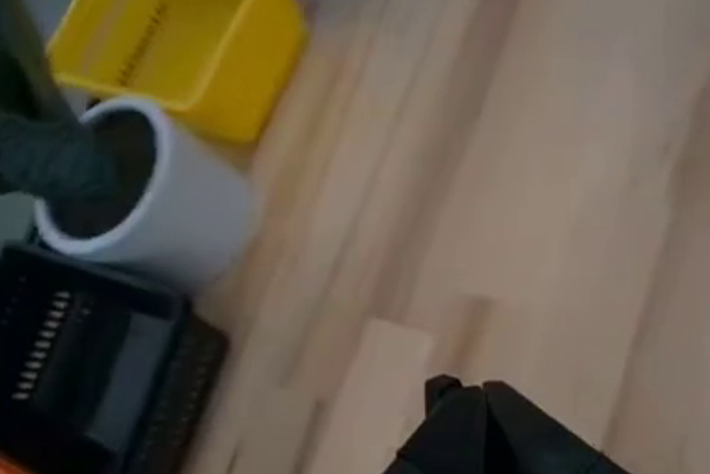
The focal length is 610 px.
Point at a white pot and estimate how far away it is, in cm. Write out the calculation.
Position in the image: (187, 230)
Endpoints: (119, 266), (188, 133)
Span in the image = √((188 − 119)² + (266 − 133)²) = 150 px
Physical span ≈ 8.0 cm
Distance = focal length × physical span ÷ span in the image = 610 × 8.0 ÷ 150 = 32.5 cm
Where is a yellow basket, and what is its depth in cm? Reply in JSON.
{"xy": [181, 36], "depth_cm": 43.4}
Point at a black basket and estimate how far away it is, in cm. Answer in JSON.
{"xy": [79, 379], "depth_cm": 38.0}
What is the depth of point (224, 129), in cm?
36.6
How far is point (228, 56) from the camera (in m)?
0.335
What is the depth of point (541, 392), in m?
0.286
